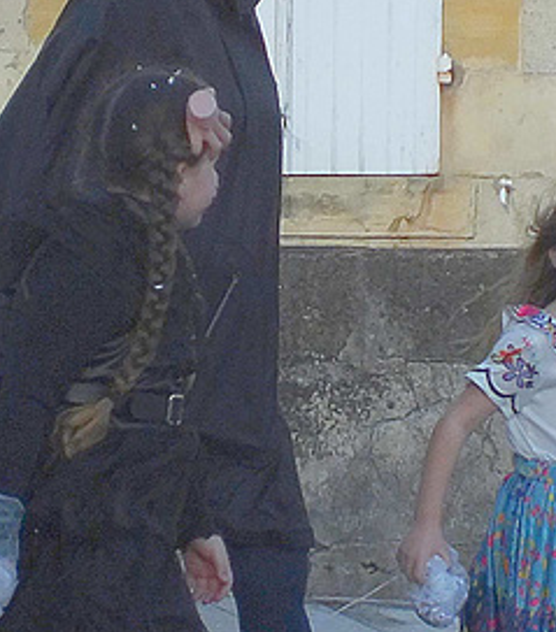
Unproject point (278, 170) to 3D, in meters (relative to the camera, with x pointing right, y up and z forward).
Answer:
(0.00, 0.24, 7.66)

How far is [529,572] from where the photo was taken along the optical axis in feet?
25.9

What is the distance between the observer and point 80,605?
21.6ft

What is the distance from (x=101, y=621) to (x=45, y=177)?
0.88 m

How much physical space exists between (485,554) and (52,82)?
1.28 m

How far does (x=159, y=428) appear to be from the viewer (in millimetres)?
6674

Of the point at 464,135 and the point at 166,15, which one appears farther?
the point at 464,135

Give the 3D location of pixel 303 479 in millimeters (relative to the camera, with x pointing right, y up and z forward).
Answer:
(74, -476, 13496)

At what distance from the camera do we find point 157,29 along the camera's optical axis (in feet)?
24.2

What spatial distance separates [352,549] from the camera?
13.5 metres

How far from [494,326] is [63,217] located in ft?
7.99

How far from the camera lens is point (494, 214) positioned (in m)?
15.3

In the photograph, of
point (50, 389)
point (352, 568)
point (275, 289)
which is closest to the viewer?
point (50, 389)

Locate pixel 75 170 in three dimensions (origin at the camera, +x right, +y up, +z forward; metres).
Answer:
(-0.30, 0.22, 6.98)

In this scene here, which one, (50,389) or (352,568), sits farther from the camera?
(352,568)

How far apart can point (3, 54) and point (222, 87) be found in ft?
24.1

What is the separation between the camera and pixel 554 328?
8143 mm

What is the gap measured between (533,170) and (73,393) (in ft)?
29.4

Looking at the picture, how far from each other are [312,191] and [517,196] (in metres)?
0.81

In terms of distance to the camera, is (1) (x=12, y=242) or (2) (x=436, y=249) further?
(2) (x=436, y=249)

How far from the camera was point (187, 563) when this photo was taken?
7044mm

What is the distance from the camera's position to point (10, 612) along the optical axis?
21.7 ft

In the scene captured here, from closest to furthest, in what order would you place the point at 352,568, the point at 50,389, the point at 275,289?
1. the point at 50,389
2. the point at 275,289
3. the point at 352,568
